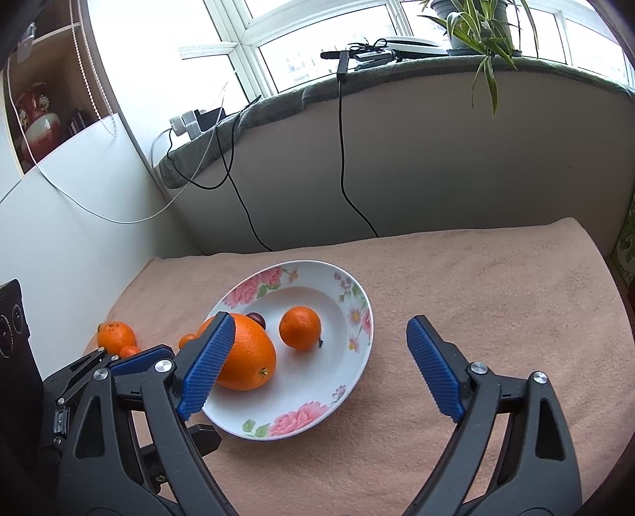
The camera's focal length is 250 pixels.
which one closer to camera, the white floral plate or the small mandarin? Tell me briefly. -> The white floral plate.
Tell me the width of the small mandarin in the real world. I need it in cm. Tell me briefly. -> Maybe 3.5 cm.
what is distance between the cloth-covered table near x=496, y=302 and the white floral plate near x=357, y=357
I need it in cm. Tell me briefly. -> Close to 13.4 cm.
